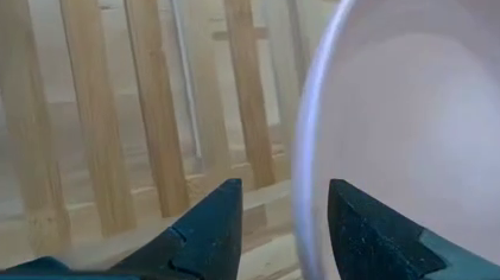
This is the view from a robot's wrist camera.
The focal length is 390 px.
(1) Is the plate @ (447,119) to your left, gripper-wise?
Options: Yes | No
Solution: No
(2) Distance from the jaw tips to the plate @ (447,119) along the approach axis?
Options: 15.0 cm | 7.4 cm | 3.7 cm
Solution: 7.4 cm
